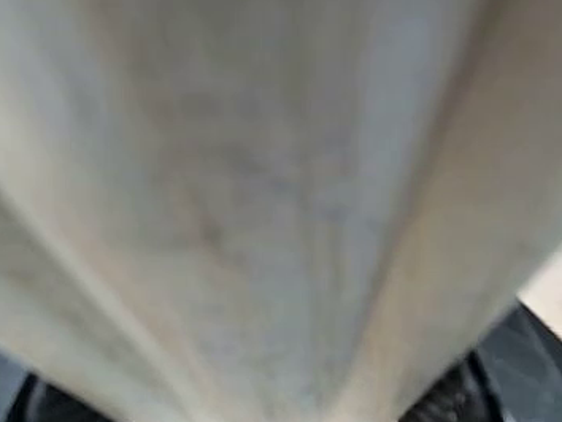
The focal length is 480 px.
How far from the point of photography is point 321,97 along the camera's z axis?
0.132ft

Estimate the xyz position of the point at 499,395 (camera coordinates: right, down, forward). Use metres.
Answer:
(0.025, 0.021, 0.057)

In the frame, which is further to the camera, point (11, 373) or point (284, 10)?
point (11, 373)

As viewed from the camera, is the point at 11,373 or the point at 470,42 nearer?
the point at 470,42

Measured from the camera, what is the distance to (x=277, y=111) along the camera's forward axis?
4.1cm

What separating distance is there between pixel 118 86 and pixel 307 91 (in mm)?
16

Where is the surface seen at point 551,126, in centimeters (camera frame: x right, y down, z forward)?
(2.4, -0.7, 4.2)

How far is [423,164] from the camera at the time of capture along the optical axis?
45 millimetres

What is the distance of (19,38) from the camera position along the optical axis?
37 millimetres

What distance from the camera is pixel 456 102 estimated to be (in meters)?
0.042

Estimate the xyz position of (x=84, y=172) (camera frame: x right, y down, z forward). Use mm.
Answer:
(-18, -4, 43)

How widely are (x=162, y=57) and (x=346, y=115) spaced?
0.63 inches

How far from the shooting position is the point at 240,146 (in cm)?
4.2

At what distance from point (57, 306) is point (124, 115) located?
0.086ft

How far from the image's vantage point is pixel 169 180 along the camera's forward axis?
0.145 feet

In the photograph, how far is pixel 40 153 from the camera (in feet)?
0.138

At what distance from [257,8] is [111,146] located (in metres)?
0.017

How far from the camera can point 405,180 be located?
1.81 inches

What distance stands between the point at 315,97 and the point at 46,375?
50mm
